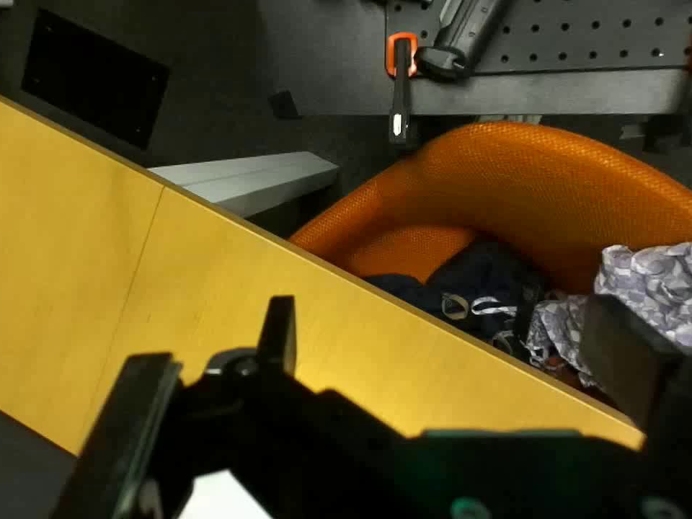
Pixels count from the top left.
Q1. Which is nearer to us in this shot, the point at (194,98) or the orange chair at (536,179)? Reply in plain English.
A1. Of the point at (194,98) and the orange chair at (536,179), the shallower in depth is the orange chair at (536,179).

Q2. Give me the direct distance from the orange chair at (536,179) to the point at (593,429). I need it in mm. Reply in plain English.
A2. The orange chair at (536,179) and the point at (593,429) sit about 296 millimetres from each other.

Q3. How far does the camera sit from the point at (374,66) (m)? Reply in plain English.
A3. Relative to the camera, the point at (374,66) sits at a depth of 0.599 metres.

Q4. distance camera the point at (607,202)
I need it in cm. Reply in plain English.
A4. In this image, the depth of the point at (607,202) is roughly 57.5 centimetres.

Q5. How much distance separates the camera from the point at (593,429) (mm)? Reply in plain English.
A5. The range from the camera to the point at (593,429) is 604 millimetres.

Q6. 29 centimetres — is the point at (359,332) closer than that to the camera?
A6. no

